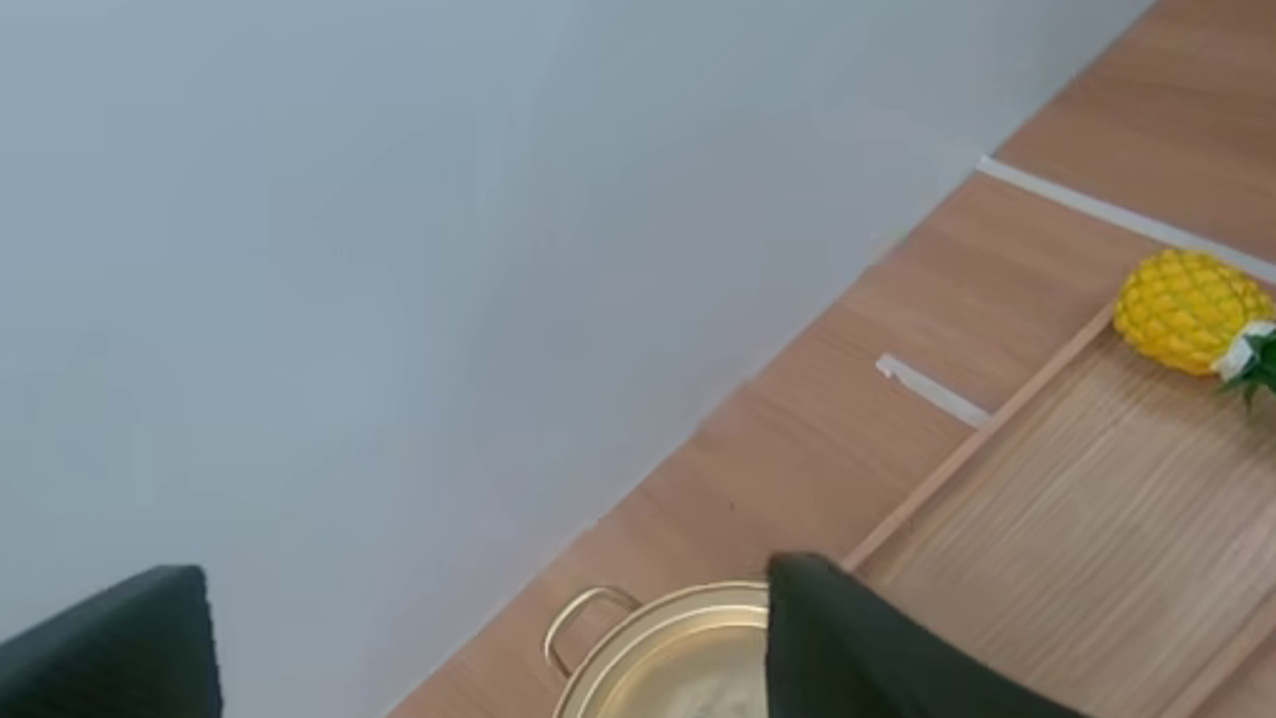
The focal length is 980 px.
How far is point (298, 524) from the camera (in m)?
0.482
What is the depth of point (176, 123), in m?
0.359
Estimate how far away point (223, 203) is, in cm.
38.4
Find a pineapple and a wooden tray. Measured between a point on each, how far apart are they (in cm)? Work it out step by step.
Pineapple: pixel (1192, 311), depth ≈ 46.9 cm
Wooden tray: pixel (1124, 534), depth ≈ 47.2 cm
Gap in the image plane ≈ 11.3 cm
Depth gap = 47.2 - 46.9 = 0.3 cm
Straight-line distance = sqrt(gap in the image plane^2 + depth gap^2) = sqrt(11.3^2 + 0.3^2) = 11.3 cm
